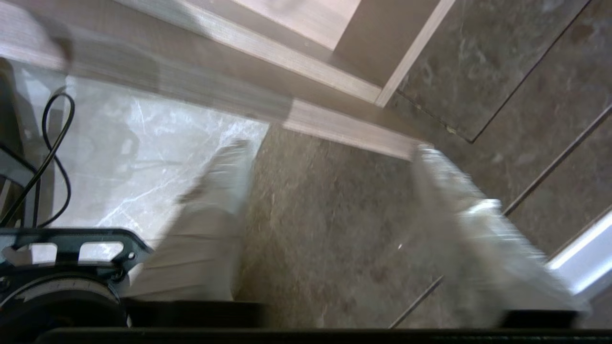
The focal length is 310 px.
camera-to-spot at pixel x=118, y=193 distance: 70.7 centimetres
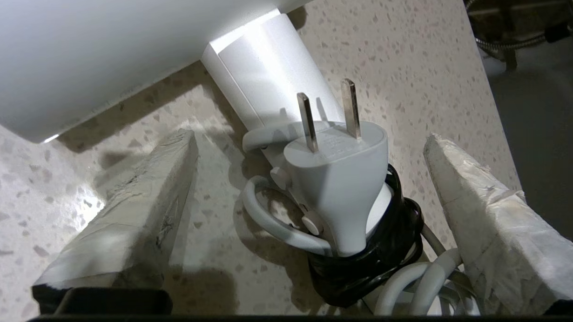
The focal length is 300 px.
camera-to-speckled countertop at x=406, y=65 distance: 21.2 centimetres
